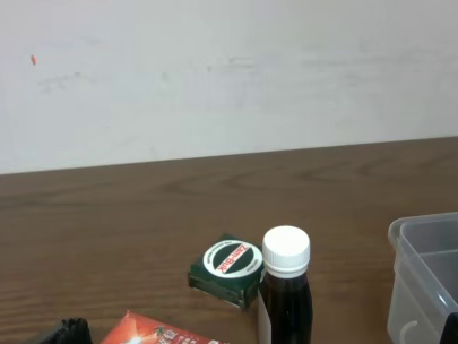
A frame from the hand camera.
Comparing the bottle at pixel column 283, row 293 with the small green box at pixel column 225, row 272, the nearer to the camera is the bottle.
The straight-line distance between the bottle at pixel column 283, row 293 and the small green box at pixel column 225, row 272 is 11.1 cm.
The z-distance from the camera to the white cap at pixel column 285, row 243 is 22.6 cm.
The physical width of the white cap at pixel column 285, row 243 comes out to 2.8 cm.
